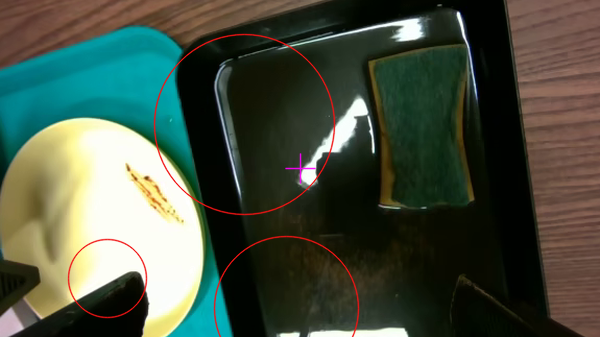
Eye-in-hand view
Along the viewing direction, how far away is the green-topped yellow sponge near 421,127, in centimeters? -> approximately 19.8 cm
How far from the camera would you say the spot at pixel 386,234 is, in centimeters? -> approximately 23.0 cm
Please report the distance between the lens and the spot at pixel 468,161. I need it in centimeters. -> approximately 21.0 cm
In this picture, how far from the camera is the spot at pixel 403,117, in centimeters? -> approximately 20.0 cm
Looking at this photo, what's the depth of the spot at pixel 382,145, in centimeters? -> approximately 21.6 cm
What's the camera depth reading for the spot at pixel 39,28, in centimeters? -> approximately 27.6 cm
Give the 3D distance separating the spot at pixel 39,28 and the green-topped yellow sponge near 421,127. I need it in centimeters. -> approximately 31.2 cm
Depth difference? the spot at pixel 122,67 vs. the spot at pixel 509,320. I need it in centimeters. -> approximately 19.1 cm
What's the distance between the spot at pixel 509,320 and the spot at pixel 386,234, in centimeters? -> approximately 16.1 cm
